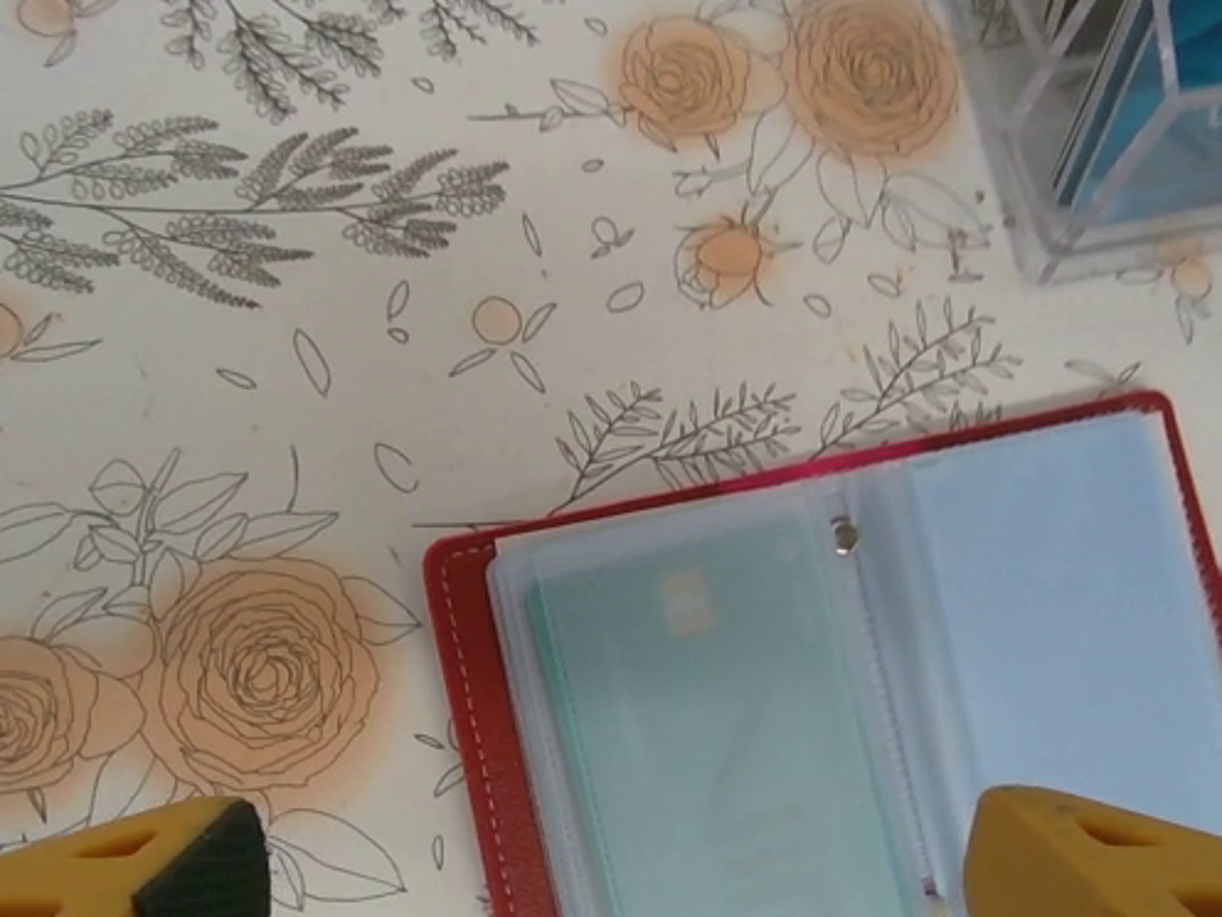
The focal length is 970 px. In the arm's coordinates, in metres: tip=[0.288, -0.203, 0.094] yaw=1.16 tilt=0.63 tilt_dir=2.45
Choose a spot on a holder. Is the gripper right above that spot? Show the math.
Holder: pixel (851, 728)
Spot straight below the gripper: (527, 753)
Error right in the image ~ 0.060 m
Error up in the image ~ 0.002 m
Image right, in the arm's axes = (cos(yaw), sin(yaw)) = (cos(1.16), sin(1.16)) = (0.399, 0.917)
Image up, in the arm's axes = (-sin(yaw), cos(yaw)) = (-0.917, 0.399)
Move = error right * image right + error up * image up = 0.060 * (0.399, 0.917) + 0.002 * (-0.917, 0.399) = (0.022, 0.056) m
Target = tip + move = (0.288, -0.203) + (0.022, 0.056) = (0.310, -0.147) m
Distance to move = sqrt(0.022**2 + 0.056**2) = 0.060 m
Lined up (within 0.02 m)? 0.060 >= 0.02, so no
